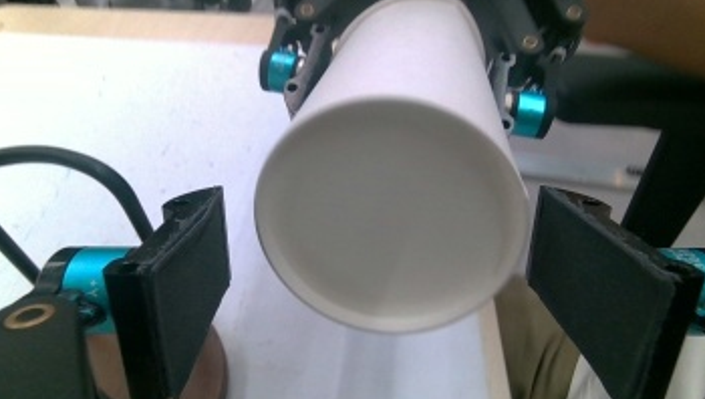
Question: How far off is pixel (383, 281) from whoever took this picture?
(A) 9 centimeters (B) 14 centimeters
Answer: A

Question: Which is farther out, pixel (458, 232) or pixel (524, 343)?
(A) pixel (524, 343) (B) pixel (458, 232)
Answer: A

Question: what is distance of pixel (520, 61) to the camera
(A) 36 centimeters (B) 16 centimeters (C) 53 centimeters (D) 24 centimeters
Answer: B

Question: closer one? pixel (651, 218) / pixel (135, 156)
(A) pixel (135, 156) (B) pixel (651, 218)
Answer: A

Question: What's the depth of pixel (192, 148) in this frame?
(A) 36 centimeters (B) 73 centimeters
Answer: A

